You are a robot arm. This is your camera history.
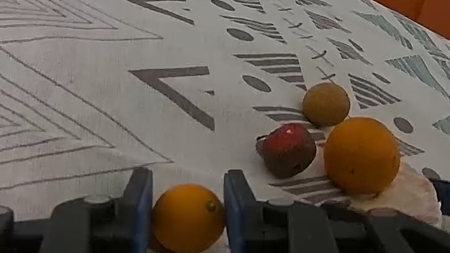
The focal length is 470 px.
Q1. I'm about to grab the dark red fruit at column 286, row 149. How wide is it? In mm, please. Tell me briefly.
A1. Looks like 26 millimetres.

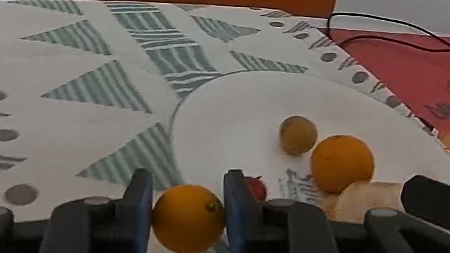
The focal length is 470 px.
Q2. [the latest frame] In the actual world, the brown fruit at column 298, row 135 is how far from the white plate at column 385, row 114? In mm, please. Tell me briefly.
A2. Just about 81 millimetres.

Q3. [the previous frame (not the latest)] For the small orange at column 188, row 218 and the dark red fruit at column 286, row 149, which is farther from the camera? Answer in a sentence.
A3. It would be the dark red fruit.

